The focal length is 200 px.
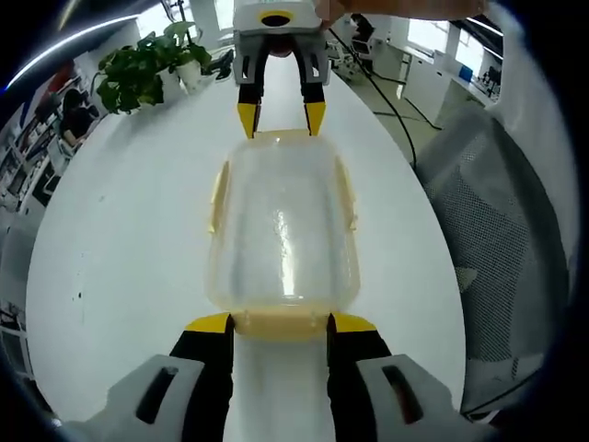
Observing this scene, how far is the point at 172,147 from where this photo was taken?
323 millimetres

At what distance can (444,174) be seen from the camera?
231 mm

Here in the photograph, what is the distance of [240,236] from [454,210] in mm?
307

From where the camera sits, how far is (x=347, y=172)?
25.7 centimetres

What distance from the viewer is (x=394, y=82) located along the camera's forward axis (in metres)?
2.397

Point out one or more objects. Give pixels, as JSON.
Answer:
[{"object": "potted plant", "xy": [147, 69]}, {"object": "white table", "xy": [121, 249]}, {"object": "grey mesh chair", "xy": [497, 239]}, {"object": "clear plastic food container", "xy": [283, 235]}]

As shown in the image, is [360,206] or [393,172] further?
[393,172]

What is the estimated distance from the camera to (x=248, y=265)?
0.197m

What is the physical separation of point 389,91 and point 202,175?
3111 mm

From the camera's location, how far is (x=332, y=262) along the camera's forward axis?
0.195 metres

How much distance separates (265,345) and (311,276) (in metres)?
0.084

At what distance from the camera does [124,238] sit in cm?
22.7

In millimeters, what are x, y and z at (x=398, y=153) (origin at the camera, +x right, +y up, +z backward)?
(188, 120, -284)

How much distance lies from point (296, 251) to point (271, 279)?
1.55 inches

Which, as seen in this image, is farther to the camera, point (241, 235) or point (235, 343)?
point (241, 235)

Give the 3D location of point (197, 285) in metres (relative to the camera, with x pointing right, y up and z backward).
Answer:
(-0.104, -0.070, -0.193)

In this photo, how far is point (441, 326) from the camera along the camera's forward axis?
0.152 metres
